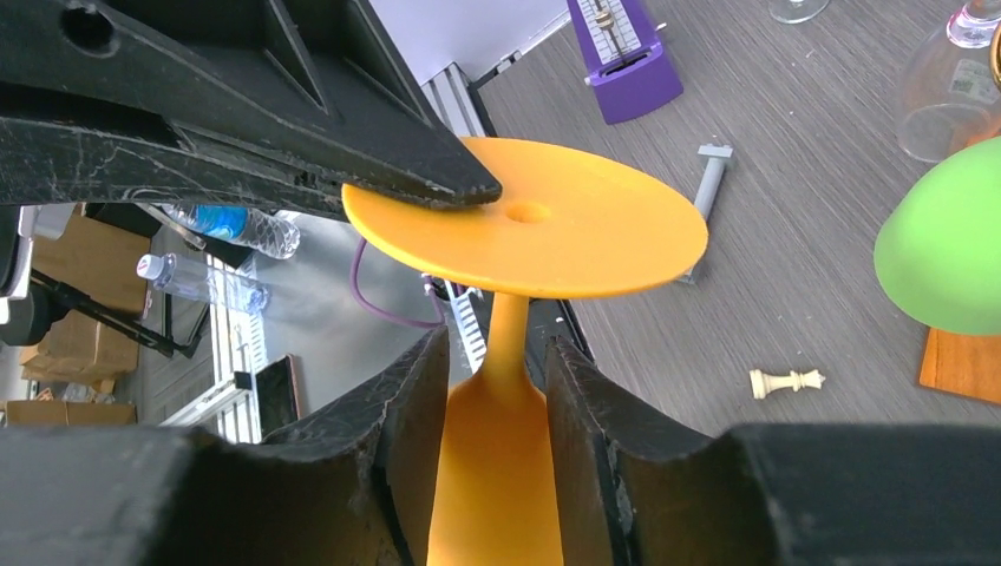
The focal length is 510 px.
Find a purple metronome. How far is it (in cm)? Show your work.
Position in the image: (634, 81)
Edges: (586, 66), (656, 34)
Apparent size = sqrt((656 - 586)**2 + (66 - 34)**2) = 77 px
Physical size ~ 7.7 cm
Depth = focal length * physical size / apparent size = 510 * 7.7 / 77 = 51.0 cm
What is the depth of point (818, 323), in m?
0.445
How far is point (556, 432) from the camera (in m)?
0.113
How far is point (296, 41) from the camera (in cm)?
11.7
